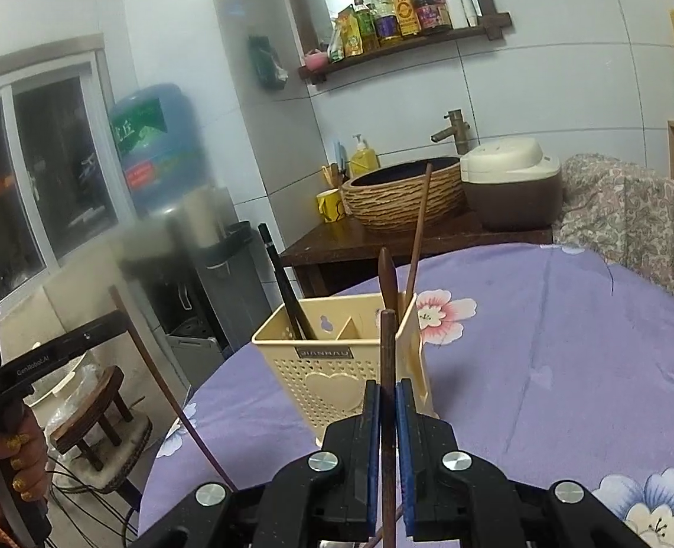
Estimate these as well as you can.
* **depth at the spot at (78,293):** 98 centimetres
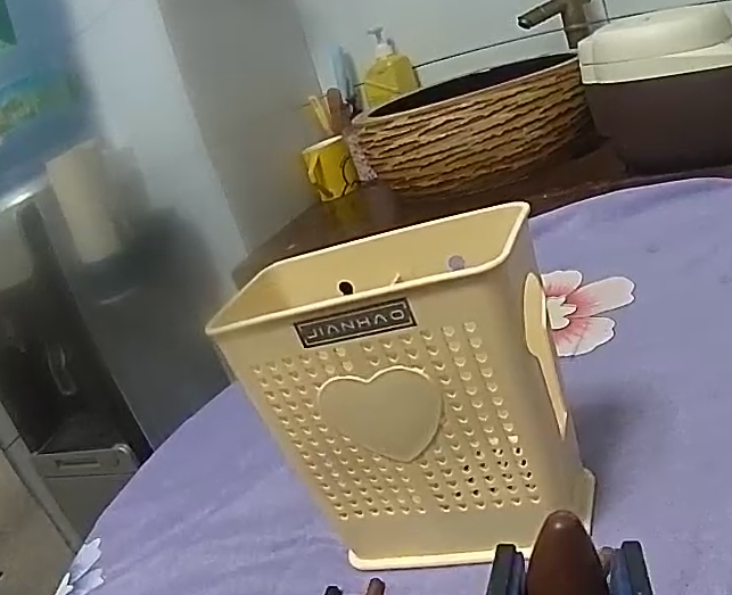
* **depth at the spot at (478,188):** 95 centimetres
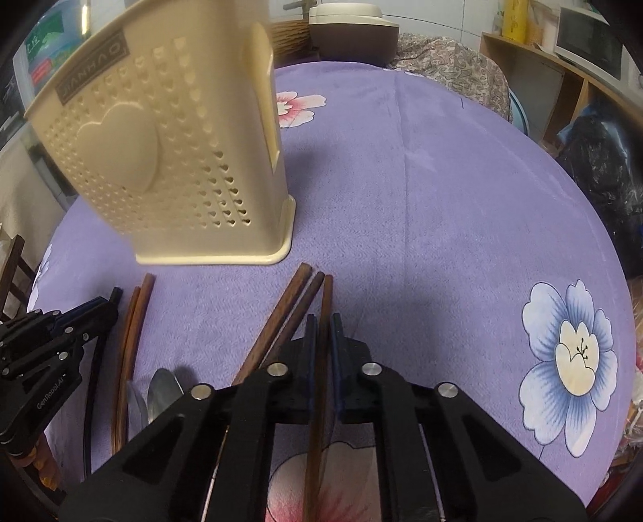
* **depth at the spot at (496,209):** 17 centimetres
